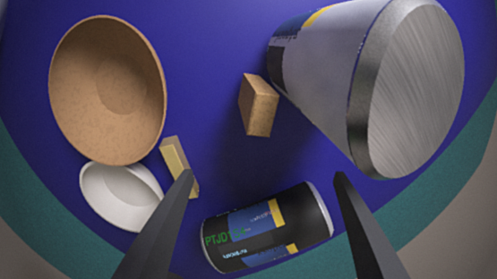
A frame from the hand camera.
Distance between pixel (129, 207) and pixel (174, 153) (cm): 11
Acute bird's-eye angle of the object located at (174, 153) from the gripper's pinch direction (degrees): 80
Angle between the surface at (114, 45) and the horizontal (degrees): 42
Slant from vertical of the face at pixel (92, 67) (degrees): 49
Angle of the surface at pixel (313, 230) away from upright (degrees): 64
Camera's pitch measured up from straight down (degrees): 30
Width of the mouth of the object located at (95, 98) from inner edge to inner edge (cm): 10
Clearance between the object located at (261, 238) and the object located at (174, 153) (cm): 3
